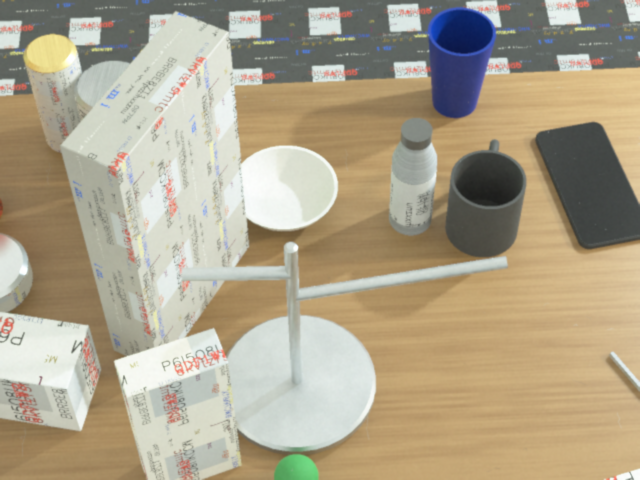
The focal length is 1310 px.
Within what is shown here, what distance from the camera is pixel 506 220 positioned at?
128.6 centimetres

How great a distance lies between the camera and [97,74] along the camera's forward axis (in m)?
1.33

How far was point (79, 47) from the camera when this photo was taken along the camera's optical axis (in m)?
2.56

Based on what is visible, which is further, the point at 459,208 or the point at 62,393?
the point at 459,208

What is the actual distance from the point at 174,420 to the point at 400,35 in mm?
1603

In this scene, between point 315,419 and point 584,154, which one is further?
point 584,154

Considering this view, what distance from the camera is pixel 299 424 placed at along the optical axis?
1204 millimetres

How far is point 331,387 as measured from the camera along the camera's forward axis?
4.024 feet

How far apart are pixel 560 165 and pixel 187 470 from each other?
518mm

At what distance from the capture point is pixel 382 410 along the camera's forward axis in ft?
4.03

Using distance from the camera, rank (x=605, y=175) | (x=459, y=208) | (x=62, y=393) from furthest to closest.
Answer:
(x=605, y=175), (x=459, y=208), (x=62, y=393)

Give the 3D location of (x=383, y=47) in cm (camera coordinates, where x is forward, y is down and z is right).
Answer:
(254.9, -37.3, 12.3)

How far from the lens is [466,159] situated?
1305 millimetres

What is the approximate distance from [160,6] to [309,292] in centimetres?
162.4

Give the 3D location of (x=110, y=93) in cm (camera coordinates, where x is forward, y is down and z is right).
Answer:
(105.3, -11.7, -16.8)

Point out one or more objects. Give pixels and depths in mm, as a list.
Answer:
- mug (489, 189): 1352 mm
- box (181, 408): 1076 mm

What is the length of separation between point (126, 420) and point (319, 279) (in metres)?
0.24

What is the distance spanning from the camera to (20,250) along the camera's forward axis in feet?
4.26
